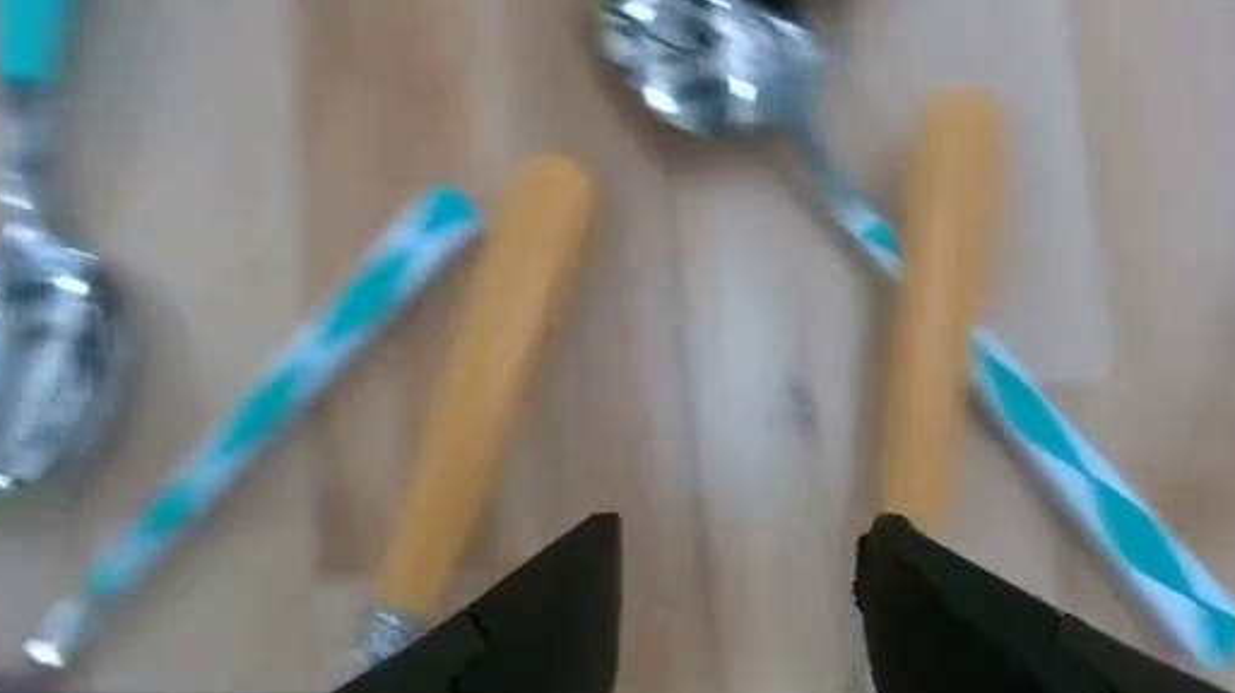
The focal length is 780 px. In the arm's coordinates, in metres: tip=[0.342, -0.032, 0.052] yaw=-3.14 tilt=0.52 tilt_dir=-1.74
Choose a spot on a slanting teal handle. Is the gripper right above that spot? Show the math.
Slanting teal handle: pixel (22, 42)
Spot straight below the gripper: (691, 545)
Error right in the picture ≈ -0.135 m
Error up in the picture ≈ 0.097 m
Picture right, in the arm's axes = (cos(yaw), sin(yaw)) = (cos(-3.14), sin(-3.14)) = (-1.000, -0.002)
Picture up, in the arm's axes = (-sin(yaw), cos(yaw)) = (0.002, -1.000)
Move = error right * picture right + error up * picture up = -0.135 * (-1.000, -0.002) + 0.097 * (0.002, -1.000) = (0.135, -0.097) m
Goal = tip + move = (0.342, -0.032) + (0.135, -0.097) = (0.477, -0.129) m
Distance to move = sqrt(0.135^2 + (-0.097)^2) = 0.166 m
Lined up (within 0.02 m)? 0.166 >= 0.02, so no
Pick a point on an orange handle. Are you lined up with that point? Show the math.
Orange handle: pixel (538, 241)
Spot straight below the gripper: (691, 545)
Error right in the picture ≈ -0.033 m
Error up in the picture ≈ 0.061 m
Picture right, in the arm's axes = (cos(yaw), sin(yaw)) = (cos(-3.14), sin(-3.14)) = (-1.000, -0.002)
Picture up, in the arm's axes = (-sin(yaw), cos(yaw)) = (0.002, -1.000)
Move = error right * picture right + error up * picture up = -0.033 * (-1.000, -0.002) + 0.061 * (0.002, -1.000) = (0.033, -0.061) m
Goal = tip + move = (0.342, -0.032) + (0.033, -0.061) = (0.375, -0.093) m
Distance to move = sqrt(0.033^2 + (-0.061)^2) = 0.069 m
Lined up (within 0.02 m)? 0.069 >= 0.02, so no
